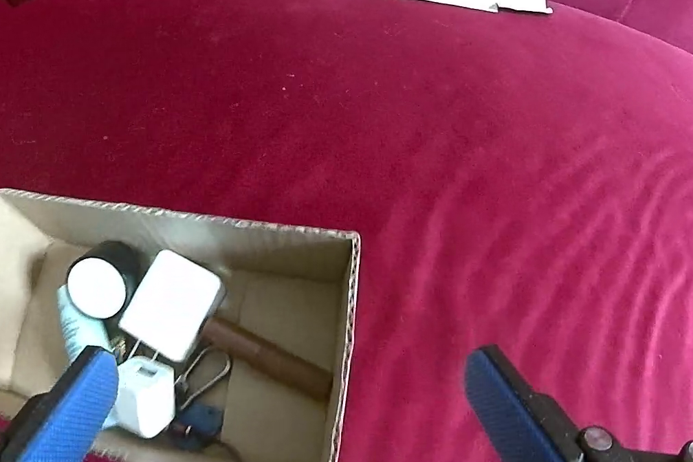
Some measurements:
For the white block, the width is 4.2 cm.
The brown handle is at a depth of 21.0 cm.
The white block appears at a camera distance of 21.5 cm.
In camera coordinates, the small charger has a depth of 18.5 cm.
